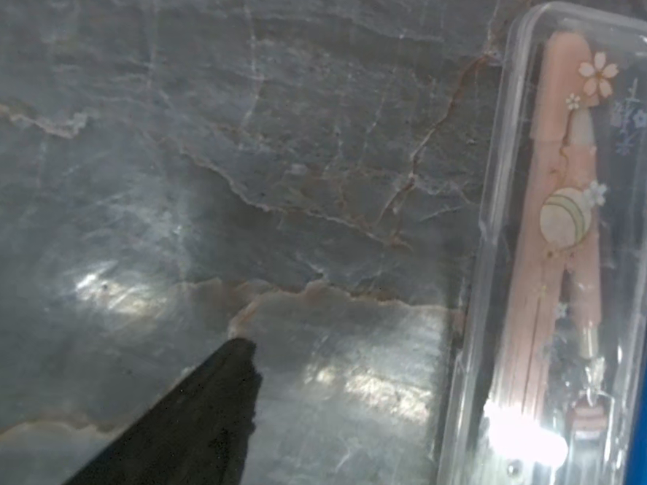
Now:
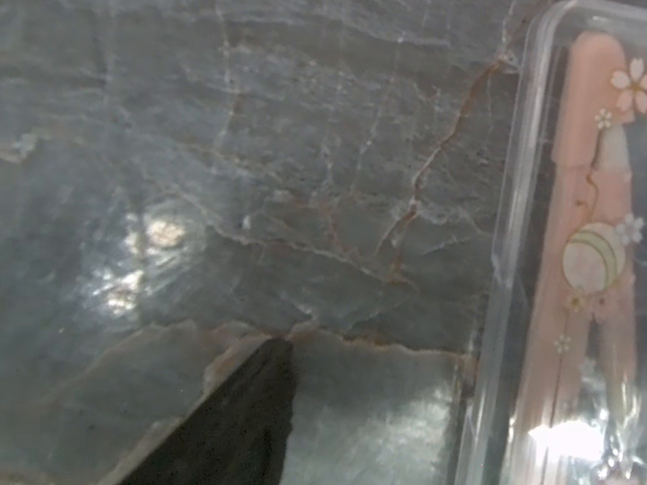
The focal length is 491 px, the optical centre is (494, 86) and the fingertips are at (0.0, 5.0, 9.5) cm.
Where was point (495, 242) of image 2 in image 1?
[481, 210]
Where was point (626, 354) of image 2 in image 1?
[592, 300]
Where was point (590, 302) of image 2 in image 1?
[562, 255]
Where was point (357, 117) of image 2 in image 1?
[364, 101]
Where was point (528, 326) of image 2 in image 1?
[511, 275]
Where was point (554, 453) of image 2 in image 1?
[532, 387]
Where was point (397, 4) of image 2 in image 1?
[399, 6]
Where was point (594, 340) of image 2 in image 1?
[565, 287]
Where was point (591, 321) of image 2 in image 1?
[563, 271]
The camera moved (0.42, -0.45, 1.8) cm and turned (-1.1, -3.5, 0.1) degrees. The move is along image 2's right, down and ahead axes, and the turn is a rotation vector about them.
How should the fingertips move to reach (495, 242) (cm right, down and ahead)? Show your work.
Match in image 1: (481, 210)
Lens distortion: small
Corrected for the turn = (481, 210) rotated by (1.1, 3.5, -0.1) degrees = (511, 200)
Disparity in y = 200 - 242 = -42 px
Pixels from centre = 200 - 86 = 114 px
Depth = (focal length × move down - pixels from centre × move ahead) / disparity = (491 × (-0.45) - 114 × 1.8) / (-42) = (-220.95 - 205.2) / (-42) = -426.15 / (-42) = 10.1 cm
Right of the camera ≈ 0.0 cm
Down from the camera ≈ 3.0 cm
From the fingertips = (right, down, depth) - fingertips = (0.0, 3.0, 10.1) - (0.0, 5.0, 9.5) = (0.0, -2.0, 0.6) cm
Is that point where the fingertips would close? maybe
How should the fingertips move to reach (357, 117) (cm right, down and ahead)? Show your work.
Match in image 1: (364, 101)
Lens distortion: small
Corrected for the turn = (364, 101) rotated by (1.1, 3.5, -0.1) degrees = (396, 92)
Disparity in x = 396 - 357 = 39 px
Pixels from centre = 396 - 494 = -98 px
Depth = (focal length × move right - pixels from centre × move ahead) / disparity = (491 × 0.42 - (-98) × 1.8) / 39 = (206.22 - (-176.4)) / 39 = 382.62 / 39 = 9.8 cm
Right of the camera = (x - centre x) × depth / focal length = (357 - 494) × 9.8 / 491 = -2.7 cm
Down from the camera = (y - centre y) × depth / focal length = (117 - 86) × 9.8 / 491 = 0.6 cm
From the fingertips = (right, down, depth) - fingertips = (-2.7, 0.6, 9.8) - (0.0, 5.0, 9.5) = (-2.7, -4.4, 0.3) cm
Is that point where the fingertips would close? no
